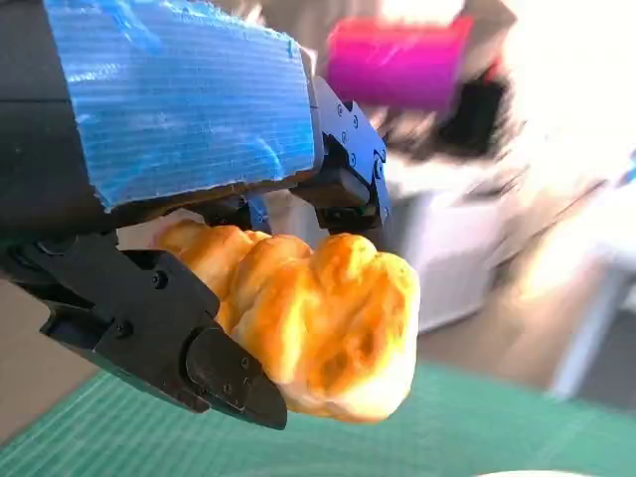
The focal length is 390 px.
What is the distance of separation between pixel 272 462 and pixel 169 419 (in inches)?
3.24

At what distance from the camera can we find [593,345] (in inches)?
39.52

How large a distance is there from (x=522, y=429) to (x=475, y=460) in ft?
0.222

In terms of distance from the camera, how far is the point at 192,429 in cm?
27.6

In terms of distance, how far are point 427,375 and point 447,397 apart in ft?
0.105

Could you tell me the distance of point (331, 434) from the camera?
0.292 m

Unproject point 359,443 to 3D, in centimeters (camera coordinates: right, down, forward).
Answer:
(3.2, 15.1, 28.8)

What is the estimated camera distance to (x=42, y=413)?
0.269 meters

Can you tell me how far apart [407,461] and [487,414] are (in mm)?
103

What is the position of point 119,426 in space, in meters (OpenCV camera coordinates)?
(-0.137, 0.129, 0.268)

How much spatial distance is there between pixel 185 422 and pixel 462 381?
0.259 m

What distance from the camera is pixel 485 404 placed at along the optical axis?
13.85 inches

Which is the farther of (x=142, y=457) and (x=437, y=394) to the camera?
(x=437, y=394)

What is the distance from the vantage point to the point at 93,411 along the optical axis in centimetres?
27.7

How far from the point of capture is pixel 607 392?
40.30 inches

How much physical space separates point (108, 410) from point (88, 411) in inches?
0.51

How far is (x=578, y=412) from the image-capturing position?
360mm

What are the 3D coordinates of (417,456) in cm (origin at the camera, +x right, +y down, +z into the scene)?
(7.5, 15.9, 28.6)

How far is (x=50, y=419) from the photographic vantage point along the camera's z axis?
0.869ft
